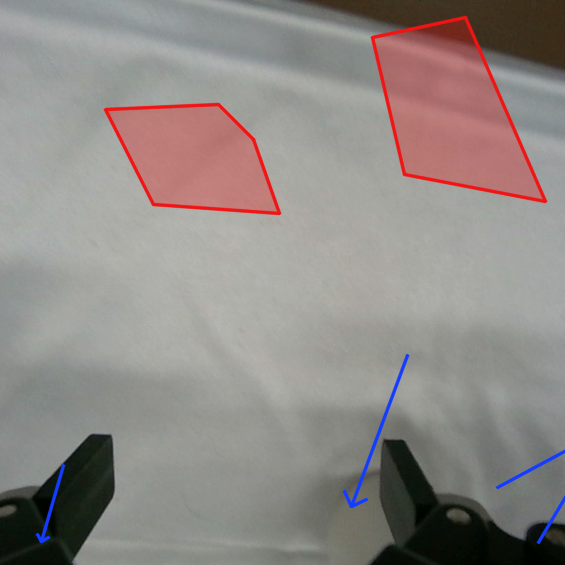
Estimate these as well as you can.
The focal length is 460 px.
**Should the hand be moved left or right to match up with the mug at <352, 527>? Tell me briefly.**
Pretty sure it's right.

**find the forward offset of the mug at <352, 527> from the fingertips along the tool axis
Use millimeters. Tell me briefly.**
124 millimeters ahead.

